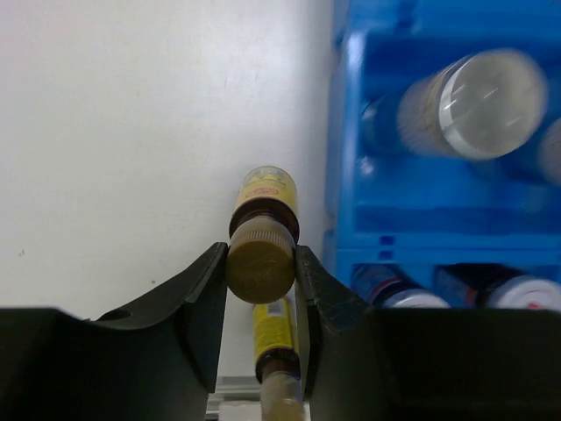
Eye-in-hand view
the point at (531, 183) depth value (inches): 11.1
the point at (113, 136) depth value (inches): 12.8
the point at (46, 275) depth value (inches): 13.6
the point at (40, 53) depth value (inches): 12.2
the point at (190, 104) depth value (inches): 12.8
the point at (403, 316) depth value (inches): 1.3
